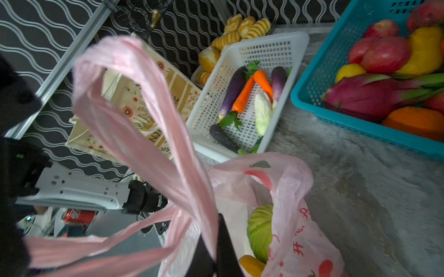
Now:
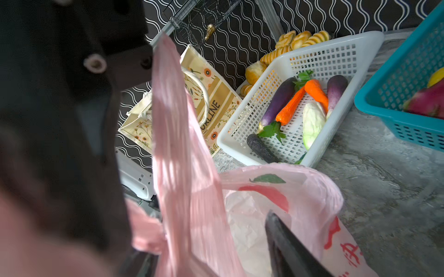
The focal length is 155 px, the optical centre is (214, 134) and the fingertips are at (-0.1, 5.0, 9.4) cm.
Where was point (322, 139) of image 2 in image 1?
[272, 126]
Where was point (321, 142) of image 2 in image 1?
[271, 129]
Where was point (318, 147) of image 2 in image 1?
[270, 133]
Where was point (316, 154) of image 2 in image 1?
[268, 139]
